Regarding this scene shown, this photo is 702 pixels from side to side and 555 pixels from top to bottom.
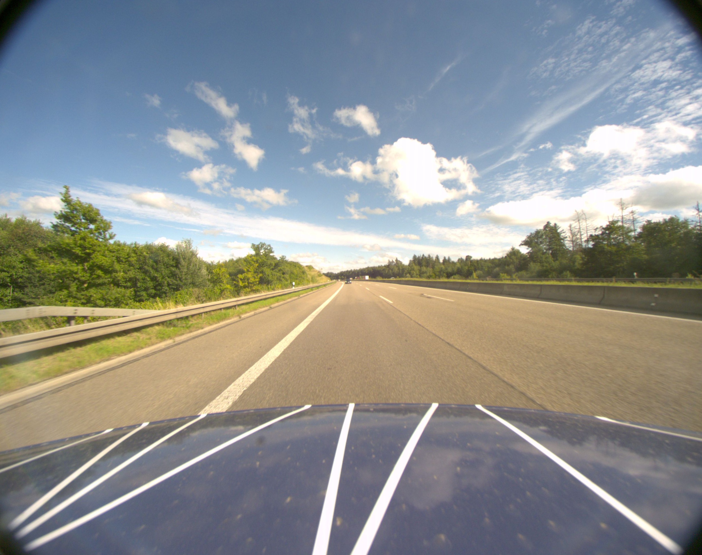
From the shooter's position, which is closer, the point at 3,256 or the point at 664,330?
the point at 664,330

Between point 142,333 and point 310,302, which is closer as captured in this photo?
point 142,333

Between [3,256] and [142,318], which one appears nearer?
[142,318]

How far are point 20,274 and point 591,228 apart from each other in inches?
4542

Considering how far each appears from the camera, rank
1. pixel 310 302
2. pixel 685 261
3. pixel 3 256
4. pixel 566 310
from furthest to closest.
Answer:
pixel 685 261, pixel 3 256, pixel 310 302, pixel 566 310

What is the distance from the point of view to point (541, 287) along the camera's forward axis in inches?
557

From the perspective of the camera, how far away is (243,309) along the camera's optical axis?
41.1 feet

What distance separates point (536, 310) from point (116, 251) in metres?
19.0

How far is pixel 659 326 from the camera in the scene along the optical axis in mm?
6791

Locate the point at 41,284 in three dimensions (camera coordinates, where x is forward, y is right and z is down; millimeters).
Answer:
(23478, -29667, 373)

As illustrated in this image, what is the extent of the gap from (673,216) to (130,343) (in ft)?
294

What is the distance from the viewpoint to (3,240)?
2528cm

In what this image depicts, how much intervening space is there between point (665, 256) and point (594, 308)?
7164 cm

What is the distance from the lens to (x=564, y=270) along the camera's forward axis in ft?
234

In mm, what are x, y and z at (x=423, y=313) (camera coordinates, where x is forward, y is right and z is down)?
(10622, 3053, 1414)

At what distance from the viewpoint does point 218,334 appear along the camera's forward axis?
312 inches

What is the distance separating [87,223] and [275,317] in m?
9.22

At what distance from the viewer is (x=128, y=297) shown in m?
11.8

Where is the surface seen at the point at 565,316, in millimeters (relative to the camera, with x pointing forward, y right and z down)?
(8717, 7538, 1283)

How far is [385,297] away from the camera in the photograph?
18.5m

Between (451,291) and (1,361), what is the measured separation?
77.1 feet

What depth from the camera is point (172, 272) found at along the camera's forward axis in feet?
123

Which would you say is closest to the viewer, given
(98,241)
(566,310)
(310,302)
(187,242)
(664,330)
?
(664,330)
